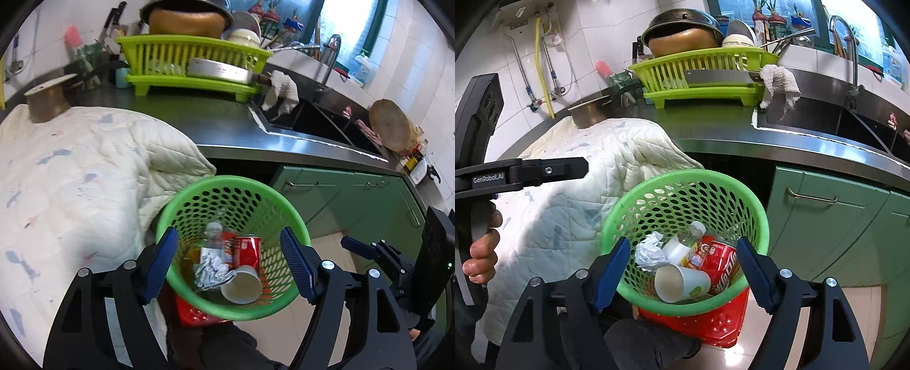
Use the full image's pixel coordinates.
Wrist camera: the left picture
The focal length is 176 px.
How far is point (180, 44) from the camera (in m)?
0.312
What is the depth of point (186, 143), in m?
0.300
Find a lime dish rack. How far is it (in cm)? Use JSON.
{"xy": [182, 84], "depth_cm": 40.7}
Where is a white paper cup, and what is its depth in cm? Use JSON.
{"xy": [241, 288], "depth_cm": 28.2}
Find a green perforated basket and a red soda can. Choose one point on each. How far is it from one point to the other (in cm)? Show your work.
Green perforated basket: pixel (288, 207), depth ≈ 34.4 cm
Red soda can: pixel (249, 252), depth ≈ 37.7 cm
Gap across the image ≈ 13.2 cm
Depth gap = 37.7 − 34.4 = 3.3 cm
Total distance = √(gap across the image² + depth gap²) = √(13.2² + 3.3²) = 13.6 cm
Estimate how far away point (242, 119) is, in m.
0.417
